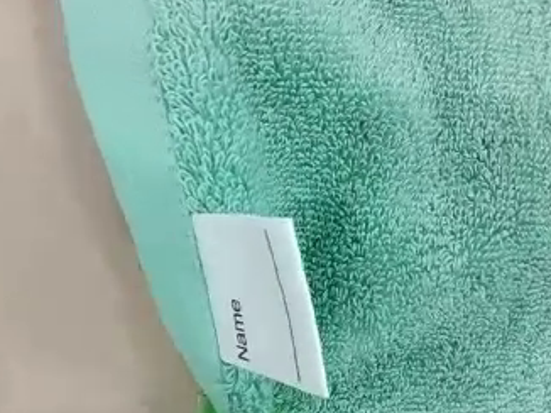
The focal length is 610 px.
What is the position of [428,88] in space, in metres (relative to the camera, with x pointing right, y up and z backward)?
(0.032, 0.025, -0.123)

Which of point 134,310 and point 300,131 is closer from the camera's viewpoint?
point 300,131

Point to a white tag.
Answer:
(257, 302)

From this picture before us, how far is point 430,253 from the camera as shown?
0.428ft

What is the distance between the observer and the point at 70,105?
0.13m

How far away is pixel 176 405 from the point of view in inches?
6.10

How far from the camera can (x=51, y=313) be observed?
147mm

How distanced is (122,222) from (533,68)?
9.9 cm

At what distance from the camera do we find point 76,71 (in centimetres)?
12.3

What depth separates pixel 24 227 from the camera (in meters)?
0.14

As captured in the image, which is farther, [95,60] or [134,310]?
[134,310]

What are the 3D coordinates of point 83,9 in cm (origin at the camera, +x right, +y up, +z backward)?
(-3.9, 4.2, -12.0)

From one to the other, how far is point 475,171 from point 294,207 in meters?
0.04

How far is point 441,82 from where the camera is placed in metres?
0.12

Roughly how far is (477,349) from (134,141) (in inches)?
3.59

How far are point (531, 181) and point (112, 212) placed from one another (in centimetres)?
9.6

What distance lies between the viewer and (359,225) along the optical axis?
12.9 centimetres
